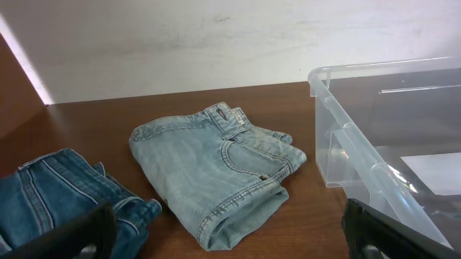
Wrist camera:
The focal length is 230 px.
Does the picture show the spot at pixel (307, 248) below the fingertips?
Yes
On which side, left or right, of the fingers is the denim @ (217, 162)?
Left
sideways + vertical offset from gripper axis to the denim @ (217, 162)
Left: 20 mm, down: 115 mm
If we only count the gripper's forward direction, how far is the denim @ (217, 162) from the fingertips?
Approximately 208 mm
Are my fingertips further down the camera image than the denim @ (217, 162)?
Yes
